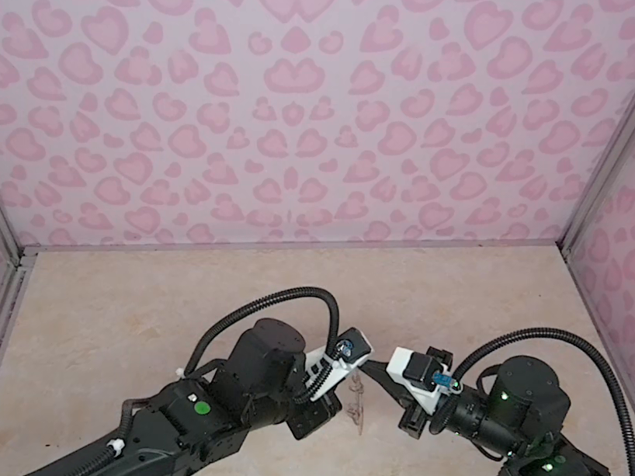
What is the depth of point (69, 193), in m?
1.16
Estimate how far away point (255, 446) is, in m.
0.94
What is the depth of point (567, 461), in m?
0.60
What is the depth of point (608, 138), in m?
1.06
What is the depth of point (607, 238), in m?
1.15
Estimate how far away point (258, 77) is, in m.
0.98
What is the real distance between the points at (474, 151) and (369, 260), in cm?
29.0
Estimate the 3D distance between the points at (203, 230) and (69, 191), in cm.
27.9
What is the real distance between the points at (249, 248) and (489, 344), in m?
0.72
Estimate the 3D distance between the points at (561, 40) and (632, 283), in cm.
46.0
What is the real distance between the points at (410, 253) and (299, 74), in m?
0.45
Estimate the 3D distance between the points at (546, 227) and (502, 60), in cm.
42.5
